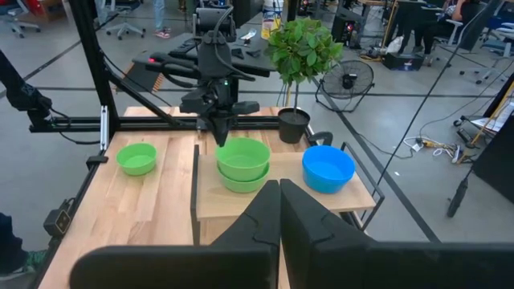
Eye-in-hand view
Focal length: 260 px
(1) Does the blue bowl located at (x=329, y=165) span more than 0.2m in width? Answer yes or no.
Solution: No.
(2) So in this shot, is the blue bowl located at (x=329, y=165) right or left of the green mini bowl located at (x=239, y=187)?
Solution: right
